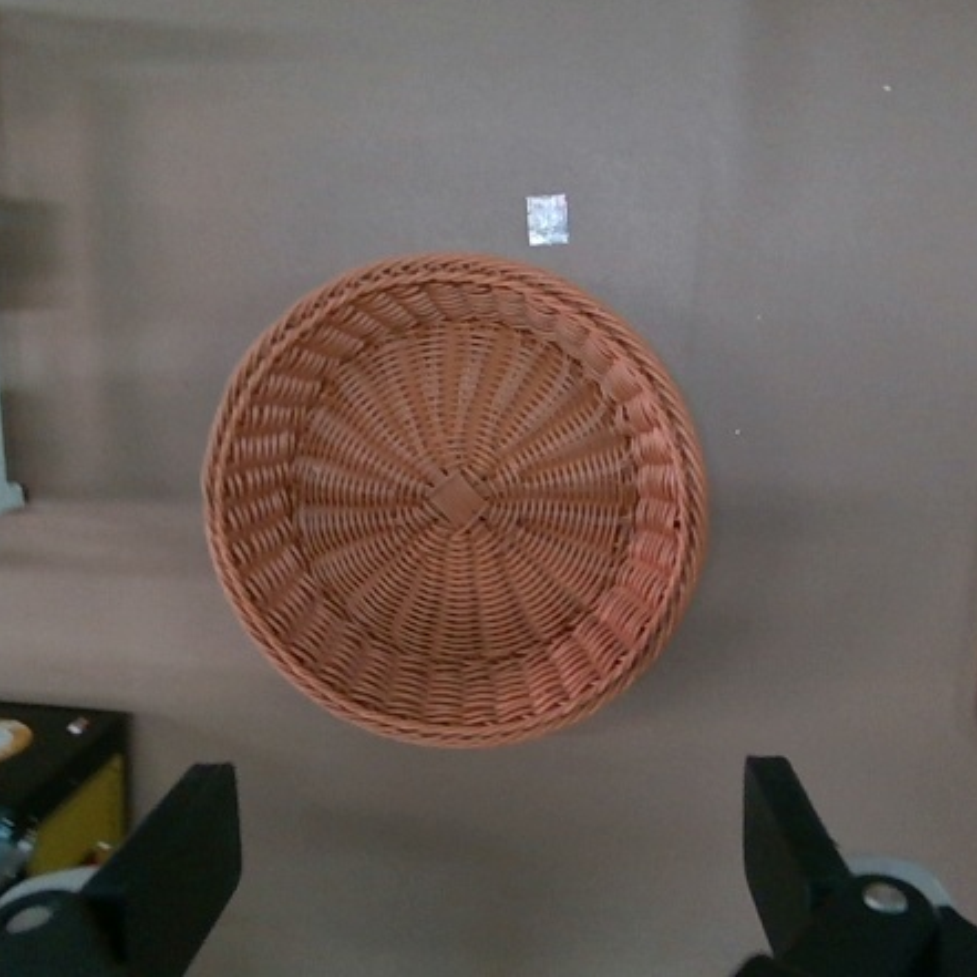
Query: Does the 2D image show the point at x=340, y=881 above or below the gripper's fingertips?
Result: Below.
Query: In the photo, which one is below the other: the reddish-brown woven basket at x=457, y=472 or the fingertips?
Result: The fingertips.
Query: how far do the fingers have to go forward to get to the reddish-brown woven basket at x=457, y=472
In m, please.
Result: Approximately 0.377 meters.
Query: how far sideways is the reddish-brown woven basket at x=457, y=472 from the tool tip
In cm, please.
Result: 4.3 centimeters left.
